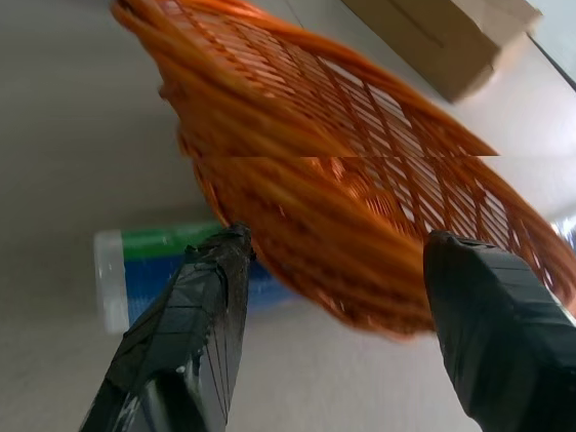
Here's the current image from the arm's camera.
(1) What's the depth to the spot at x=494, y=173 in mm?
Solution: Looks like 236 mm.
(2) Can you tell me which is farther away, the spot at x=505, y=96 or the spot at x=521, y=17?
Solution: Probably the spot at x=505, y=96.
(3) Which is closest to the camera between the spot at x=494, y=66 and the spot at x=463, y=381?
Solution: The nearer one is the spot at x=463, y=381.
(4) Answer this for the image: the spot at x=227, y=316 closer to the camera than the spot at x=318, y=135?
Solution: yes
